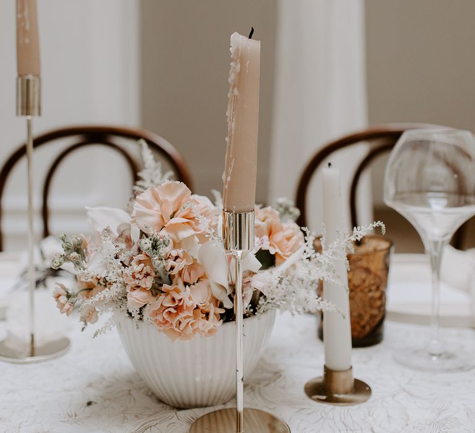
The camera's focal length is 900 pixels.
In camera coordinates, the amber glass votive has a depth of 93.3 centimetres.
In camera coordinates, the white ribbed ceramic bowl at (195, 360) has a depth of 76.7 centimetres.
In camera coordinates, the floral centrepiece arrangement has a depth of 74.4 centimetres.
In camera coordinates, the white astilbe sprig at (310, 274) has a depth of 78.9 centimetres.
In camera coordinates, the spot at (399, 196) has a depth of 93.6 centimetres.
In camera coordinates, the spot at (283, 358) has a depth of 92.0 centimetres.
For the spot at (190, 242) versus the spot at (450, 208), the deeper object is the spot at (450, 208).
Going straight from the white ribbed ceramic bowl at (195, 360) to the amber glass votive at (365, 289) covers 24.2 centimetres.
